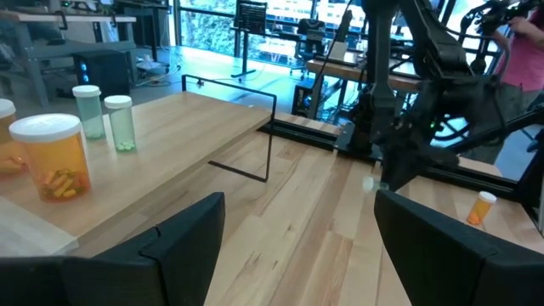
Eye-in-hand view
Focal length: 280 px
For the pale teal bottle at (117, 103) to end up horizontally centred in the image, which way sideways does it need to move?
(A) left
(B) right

(B) right

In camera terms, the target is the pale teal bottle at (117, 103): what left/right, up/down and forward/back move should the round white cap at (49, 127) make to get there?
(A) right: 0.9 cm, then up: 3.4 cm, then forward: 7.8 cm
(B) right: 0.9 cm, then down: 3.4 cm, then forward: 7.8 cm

(A) right: 0.9 cm, then up: 3.4 cm, then forward: 7.8 cm

